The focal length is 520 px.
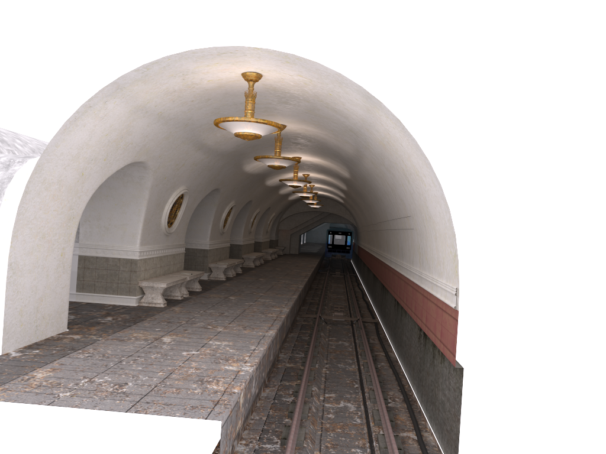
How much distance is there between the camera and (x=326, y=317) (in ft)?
58.1

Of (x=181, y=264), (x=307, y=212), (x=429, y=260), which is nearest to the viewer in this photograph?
(x=429, y=260)

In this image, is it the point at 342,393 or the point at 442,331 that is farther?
the point at 342,393

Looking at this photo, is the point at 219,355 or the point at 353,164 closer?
the point at 219,355

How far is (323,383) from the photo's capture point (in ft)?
33.2

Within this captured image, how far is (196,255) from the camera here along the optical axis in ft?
55.6

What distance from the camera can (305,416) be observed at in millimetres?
7840

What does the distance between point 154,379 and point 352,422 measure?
356cm

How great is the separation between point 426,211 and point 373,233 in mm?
12480

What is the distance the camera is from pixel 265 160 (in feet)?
36.1

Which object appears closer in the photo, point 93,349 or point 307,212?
point 93,349

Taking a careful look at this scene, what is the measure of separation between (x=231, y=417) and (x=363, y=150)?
624 cm

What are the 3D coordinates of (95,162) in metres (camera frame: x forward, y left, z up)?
(7.93, 3.14, 0.98)

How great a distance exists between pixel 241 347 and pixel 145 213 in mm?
4414

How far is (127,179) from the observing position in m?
10.4

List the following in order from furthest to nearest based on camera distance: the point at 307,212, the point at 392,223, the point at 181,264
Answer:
the point at 307,212, the point at 181,264, the point at 392,223

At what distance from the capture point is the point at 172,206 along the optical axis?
1233 cm

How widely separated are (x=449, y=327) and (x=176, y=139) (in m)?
6.02

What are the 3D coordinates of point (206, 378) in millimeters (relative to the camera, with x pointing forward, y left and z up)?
(6162, 1136, -1775)

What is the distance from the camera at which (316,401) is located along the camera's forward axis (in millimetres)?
8939

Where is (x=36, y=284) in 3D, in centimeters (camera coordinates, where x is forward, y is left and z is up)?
(727, 369, -79)

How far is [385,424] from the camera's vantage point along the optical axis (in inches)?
297

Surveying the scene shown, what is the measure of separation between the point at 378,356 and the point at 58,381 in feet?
26.0
